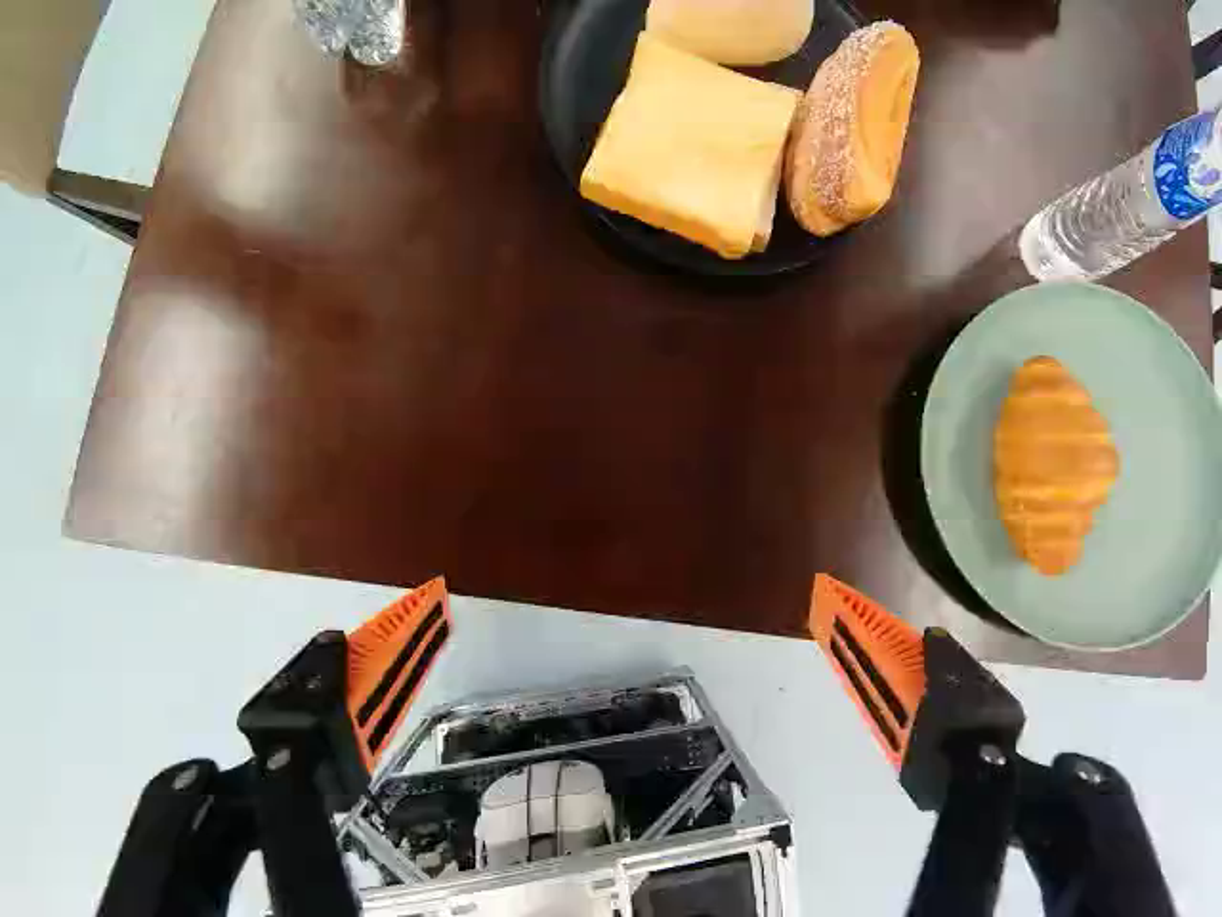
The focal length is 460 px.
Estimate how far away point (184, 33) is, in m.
1.03
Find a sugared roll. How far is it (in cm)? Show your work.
Location: (852, 125)
Opposite edges: (801, 114), (904, 142)
Size in the image = sqrt((904 - 801)**2 + (142 - 114)**2) = 107 px
Physical size ~ 6.5 cm
Distance = focal length * physical size / size in the image = 460 * 6.5 / 107 = 27.9 cm
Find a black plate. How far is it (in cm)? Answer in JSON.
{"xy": [569, 90], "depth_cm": 30.6}
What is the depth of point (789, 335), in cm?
31.4
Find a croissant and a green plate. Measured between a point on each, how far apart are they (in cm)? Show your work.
Croissant: at (1053, 467), depth ~ 28.2 cm
Green plate: at (965, 449), depth ~ 30.7 cm
Difference in the image plane ~ 4.1 cm
Depth difference = 30.7 - 28.2 = 2.5 cm
Straight-line distance = sqrt(difference in the image plane**2 + depth difference**2) = sqrt(4.1**2 + 2.5**2) = 4.8 cm
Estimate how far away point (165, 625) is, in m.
0.96
